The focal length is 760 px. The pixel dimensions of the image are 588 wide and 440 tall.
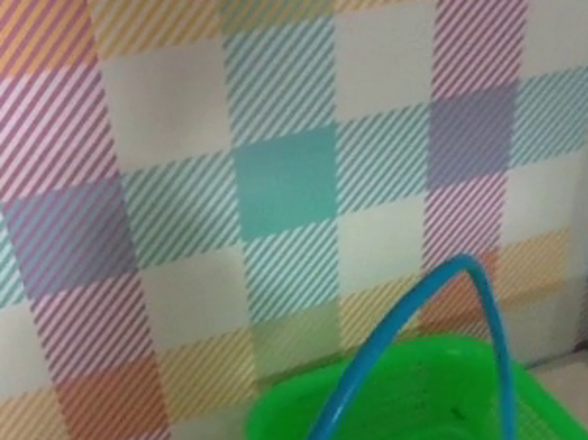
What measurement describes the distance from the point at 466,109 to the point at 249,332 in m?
0.271

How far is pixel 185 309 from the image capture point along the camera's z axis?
2.096 ft

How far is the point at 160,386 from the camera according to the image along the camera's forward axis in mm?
668

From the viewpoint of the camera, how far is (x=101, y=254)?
581 mm

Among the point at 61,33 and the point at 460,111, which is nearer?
the point at 61,33

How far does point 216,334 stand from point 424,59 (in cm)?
29.0

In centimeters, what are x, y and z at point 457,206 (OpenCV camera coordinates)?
(15.0, -1.2, 71.0)

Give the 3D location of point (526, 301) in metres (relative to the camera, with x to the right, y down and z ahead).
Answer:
(0.248, 0.087, 0.820)

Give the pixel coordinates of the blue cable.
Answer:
[398,318]

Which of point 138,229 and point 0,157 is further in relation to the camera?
point 138,229

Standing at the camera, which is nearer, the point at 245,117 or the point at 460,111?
the point at 245,117

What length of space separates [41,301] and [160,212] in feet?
0.376

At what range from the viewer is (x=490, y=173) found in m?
0.707

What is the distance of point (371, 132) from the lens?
0.630 metres

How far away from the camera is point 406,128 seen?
2.110 ft

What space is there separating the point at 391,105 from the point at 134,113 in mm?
211

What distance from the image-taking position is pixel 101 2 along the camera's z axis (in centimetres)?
49.3

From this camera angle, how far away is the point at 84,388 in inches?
25.00
